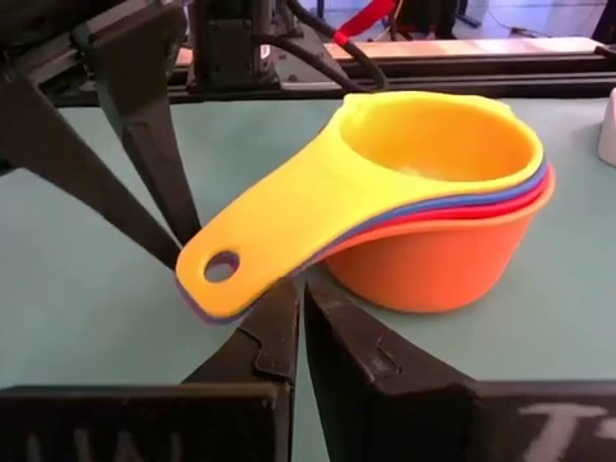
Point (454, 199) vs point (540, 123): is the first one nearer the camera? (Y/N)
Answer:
Y
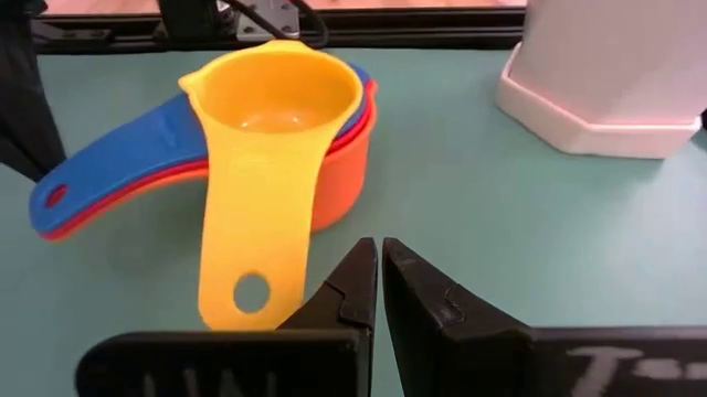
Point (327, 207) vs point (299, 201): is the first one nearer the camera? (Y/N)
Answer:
N
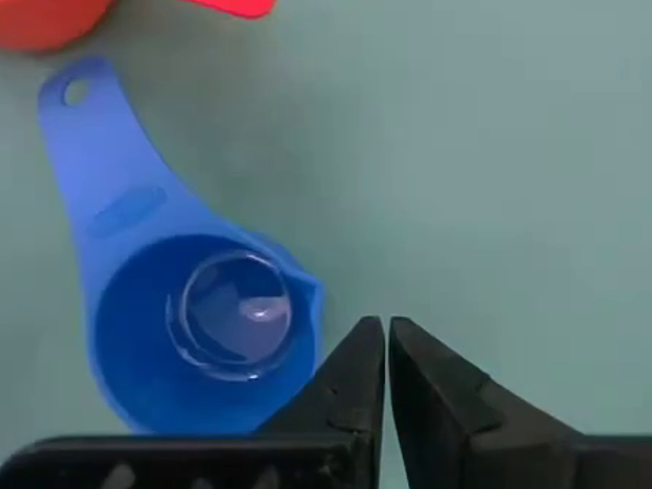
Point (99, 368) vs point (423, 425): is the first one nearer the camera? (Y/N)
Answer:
N
